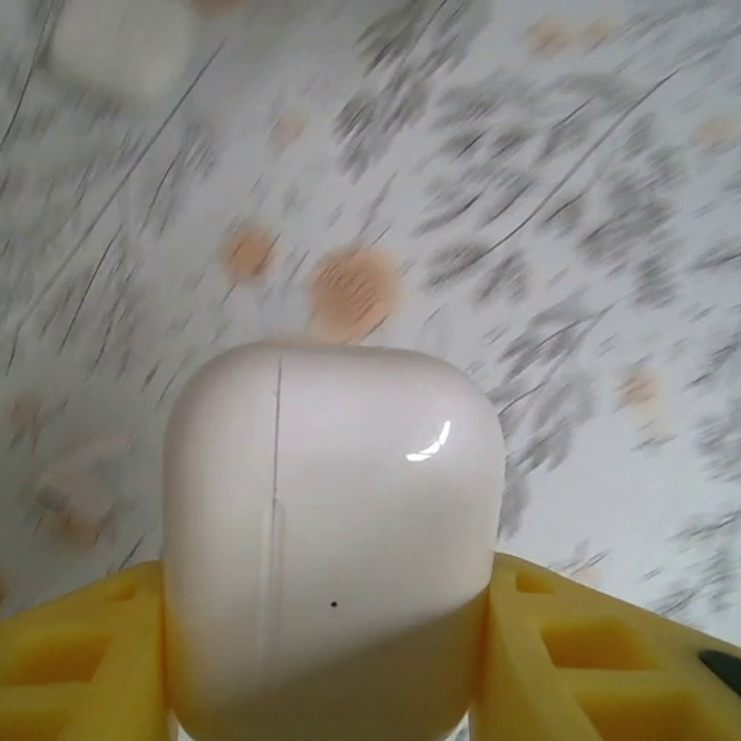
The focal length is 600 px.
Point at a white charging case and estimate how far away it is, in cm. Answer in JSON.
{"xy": [332, 474], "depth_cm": 7.0}
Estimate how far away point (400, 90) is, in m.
0.214
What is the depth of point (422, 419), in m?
0.072
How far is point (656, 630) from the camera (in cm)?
6.8
